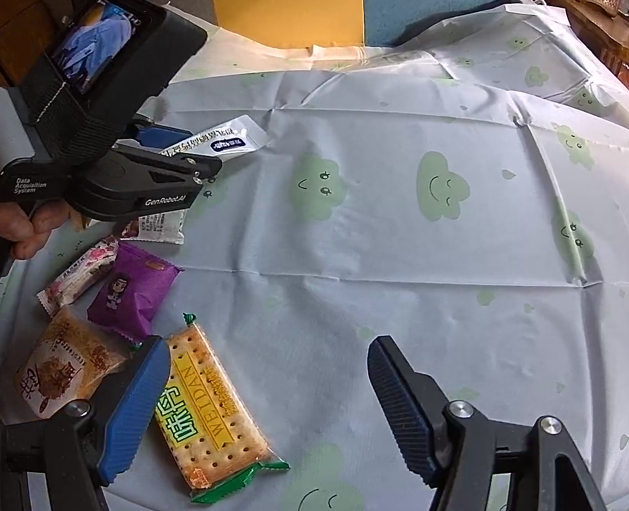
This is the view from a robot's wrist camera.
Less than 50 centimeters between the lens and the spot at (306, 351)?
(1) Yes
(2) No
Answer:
(1)
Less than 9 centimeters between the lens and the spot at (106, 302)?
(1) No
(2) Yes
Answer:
(1)
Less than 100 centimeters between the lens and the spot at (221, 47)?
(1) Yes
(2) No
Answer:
(1)
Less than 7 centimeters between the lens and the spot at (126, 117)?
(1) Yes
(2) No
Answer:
(2)
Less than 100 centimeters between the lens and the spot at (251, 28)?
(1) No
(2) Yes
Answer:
(2)
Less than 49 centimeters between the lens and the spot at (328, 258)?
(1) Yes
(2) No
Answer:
(1)
